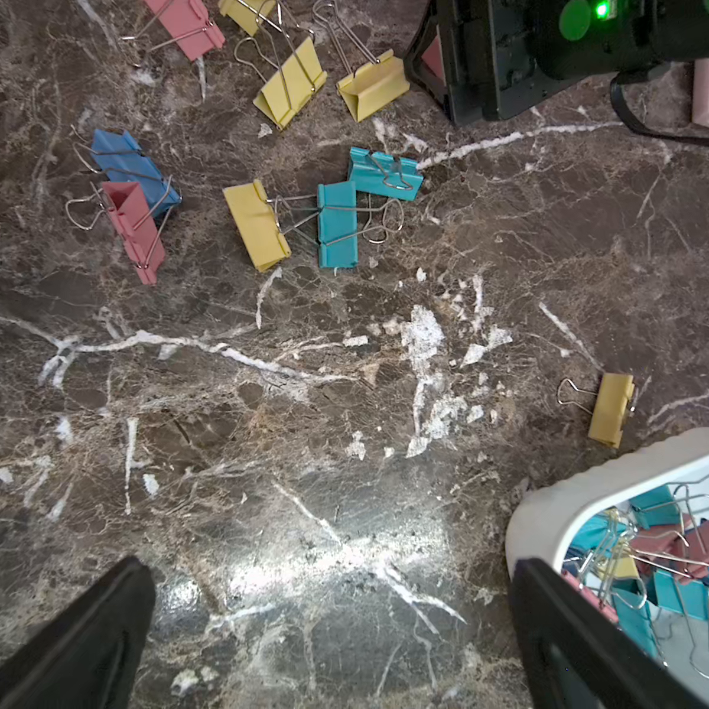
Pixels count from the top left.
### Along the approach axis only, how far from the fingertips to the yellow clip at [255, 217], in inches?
7.9

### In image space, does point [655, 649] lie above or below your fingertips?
below

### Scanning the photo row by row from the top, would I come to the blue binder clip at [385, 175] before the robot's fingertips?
yes

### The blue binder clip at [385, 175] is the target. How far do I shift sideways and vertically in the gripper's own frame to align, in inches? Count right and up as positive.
1.5, 2.6

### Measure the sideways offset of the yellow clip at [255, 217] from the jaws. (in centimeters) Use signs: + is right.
-4.8

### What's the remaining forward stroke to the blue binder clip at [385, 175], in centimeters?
23.7

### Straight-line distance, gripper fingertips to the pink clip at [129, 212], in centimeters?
20.2

